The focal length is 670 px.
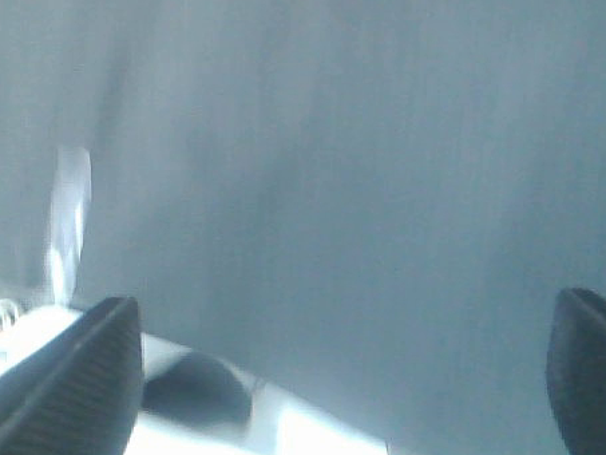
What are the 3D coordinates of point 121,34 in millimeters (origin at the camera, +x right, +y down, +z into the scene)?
(-111, -119, 411)

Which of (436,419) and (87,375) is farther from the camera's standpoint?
(436,419)

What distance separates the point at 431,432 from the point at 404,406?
2.0cm

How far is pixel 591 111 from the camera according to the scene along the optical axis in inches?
13.69

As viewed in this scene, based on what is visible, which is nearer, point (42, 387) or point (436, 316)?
point (42, 387)

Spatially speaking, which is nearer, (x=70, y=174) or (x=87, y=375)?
(x=87, y=375)

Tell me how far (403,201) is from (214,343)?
0.140 m

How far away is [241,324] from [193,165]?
99 mm

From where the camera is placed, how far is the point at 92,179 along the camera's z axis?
421mm

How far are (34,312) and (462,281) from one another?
264mm

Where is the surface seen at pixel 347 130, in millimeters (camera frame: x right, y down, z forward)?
(25, -56, 381)

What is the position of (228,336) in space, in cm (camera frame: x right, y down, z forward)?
(-4.4, 6.4, 40.5)

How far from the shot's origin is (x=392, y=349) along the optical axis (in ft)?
1.258

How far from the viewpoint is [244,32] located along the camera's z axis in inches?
15.43

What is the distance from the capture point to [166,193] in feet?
1.343

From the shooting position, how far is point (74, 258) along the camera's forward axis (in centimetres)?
42.6

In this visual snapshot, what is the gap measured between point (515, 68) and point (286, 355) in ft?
0.681

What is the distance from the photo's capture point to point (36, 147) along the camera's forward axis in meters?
0.429

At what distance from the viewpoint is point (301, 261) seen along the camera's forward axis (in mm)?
393

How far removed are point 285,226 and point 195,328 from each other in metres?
0.082

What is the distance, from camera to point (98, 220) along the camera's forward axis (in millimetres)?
421
